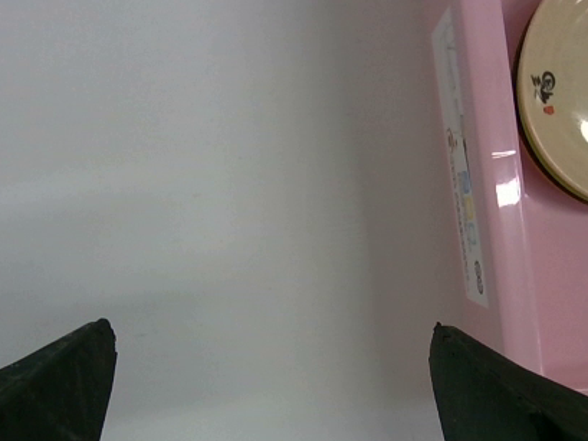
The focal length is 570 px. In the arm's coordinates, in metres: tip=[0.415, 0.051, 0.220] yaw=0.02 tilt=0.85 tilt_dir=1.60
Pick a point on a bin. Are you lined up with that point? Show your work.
Bin: pixel (482, 138)
Spot straight below the gripper: (290, 291)
Offset right in the image ≈ 0.075 m
Offset up in the image ≈ 0.065 m
Image right, in the arm's axes = (cos(yaw), sin(yaw)) = (cos(0.02), sin(0.02)) = (1.000, 0.020)
Image up, in the arm's axes = (-sin(yaw), cos(yaw)) = (-0.020, 1.000)
Move = offset right * image right + offset up * image up = 0.075 * (1.000, 0.020) + 0.065 * (-0.020, 1.000) = (0.074, 0.067) m
Target = tip + move = (0.415, 0.051) + (0.074, 0.067) = (0.489, 0.118) m
Distance to move = sqrt(0.074^2 + 0.067^2) = 0.100 m
Lined up (within 0.02 m)? 0.100 >= 0.02, so no
